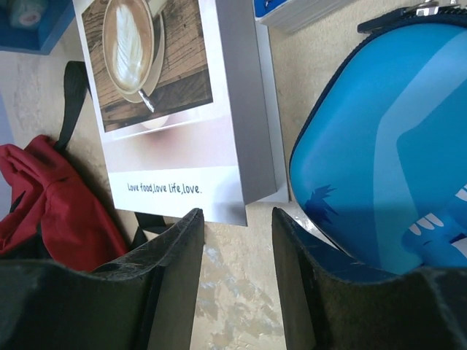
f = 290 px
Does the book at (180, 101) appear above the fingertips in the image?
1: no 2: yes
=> 2: yes
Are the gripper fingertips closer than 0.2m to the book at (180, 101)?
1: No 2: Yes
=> 2: Yes
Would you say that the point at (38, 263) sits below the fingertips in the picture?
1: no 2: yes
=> 2: yes
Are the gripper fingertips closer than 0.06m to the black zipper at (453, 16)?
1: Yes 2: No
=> 2: No
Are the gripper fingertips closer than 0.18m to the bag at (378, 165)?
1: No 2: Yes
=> 2: Yes
